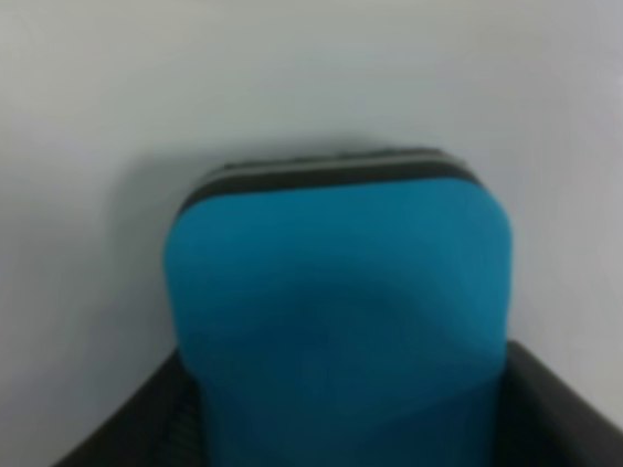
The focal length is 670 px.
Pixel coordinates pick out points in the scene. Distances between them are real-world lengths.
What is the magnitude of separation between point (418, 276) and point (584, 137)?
1.68 inches

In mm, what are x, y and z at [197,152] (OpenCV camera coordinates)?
(-19, -14, 112)

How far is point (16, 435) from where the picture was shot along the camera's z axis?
12.5cm

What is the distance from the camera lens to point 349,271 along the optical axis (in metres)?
0.096

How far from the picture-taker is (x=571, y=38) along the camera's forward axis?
0.111 meters

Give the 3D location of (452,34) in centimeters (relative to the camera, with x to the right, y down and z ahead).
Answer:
(2.3, -3.2, 10.9)

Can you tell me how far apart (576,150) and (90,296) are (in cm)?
8.8

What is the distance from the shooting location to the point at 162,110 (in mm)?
110

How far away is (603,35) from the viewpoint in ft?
0.364

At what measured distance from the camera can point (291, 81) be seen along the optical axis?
11.0 cm

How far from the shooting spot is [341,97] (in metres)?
0.111

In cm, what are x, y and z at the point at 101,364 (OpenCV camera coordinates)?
(-3.8, 2.4, 12.3)

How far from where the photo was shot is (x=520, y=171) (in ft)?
0.384

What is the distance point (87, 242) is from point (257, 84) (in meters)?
0.040

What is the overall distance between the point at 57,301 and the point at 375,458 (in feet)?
0.199

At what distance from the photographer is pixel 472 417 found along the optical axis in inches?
4.14

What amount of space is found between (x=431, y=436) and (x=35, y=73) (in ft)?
0.279
